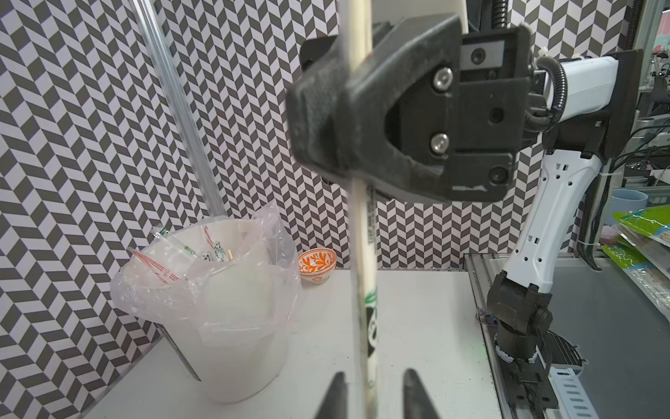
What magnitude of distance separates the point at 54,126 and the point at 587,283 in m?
1.046

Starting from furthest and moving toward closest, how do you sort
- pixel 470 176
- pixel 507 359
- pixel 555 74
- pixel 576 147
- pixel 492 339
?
1. pixel 492 339
2. pixel 507 359
3. pixel 576 147
4. pixel 555 74
5. pixel 470 176

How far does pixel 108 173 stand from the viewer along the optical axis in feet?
1.944

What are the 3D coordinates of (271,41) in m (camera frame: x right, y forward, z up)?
(-0.131, 0.626, 0.338)

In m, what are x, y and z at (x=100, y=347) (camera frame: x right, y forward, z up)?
(-0.445, 0.559, -0.249)

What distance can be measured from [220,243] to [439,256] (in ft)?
1.733

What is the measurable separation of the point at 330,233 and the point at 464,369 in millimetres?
453

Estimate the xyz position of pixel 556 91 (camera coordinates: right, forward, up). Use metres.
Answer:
(0.218, 0.254, 0.109)

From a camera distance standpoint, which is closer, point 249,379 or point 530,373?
point 530,373

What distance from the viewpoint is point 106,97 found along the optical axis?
0.596 meters

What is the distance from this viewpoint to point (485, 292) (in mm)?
563

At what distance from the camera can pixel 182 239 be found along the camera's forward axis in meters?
0.500

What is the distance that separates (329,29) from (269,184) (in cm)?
37.8

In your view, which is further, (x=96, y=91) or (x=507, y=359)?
(x=96, y=91)

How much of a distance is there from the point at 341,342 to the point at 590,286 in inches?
21.09

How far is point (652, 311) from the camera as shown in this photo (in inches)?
17.27

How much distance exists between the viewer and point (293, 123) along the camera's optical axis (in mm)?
64

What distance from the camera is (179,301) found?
0.358m

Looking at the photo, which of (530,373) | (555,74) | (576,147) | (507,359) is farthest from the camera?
(507,359)

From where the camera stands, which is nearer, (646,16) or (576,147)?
(576,147)

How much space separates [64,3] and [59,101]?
159 mm

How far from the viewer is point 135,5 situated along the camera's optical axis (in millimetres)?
643

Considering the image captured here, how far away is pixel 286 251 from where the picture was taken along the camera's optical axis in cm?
44.7
